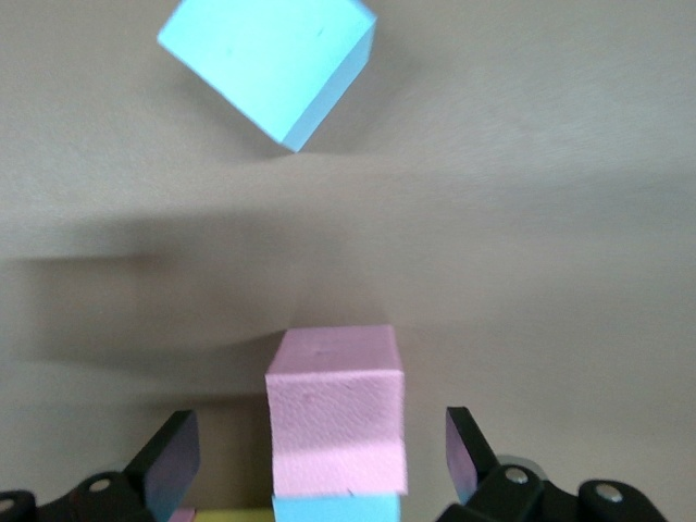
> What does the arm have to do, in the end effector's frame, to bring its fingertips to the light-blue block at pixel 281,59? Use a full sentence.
In the end effector's own frame, reaching the light-blue block at pixel 281,59 takes a move of 0.016 m left, 0.137 m up and 0.013 m forward.
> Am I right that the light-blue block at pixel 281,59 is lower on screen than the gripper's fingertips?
No.
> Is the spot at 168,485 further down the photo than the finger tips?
Yes.
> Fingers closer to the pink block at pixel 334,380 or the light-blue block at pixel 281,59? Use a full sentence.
Considering the light-blue block at pixel 281,59 and the pink block at pixel 334,380, the one nearest the gripper tips turns out to be the pink block.
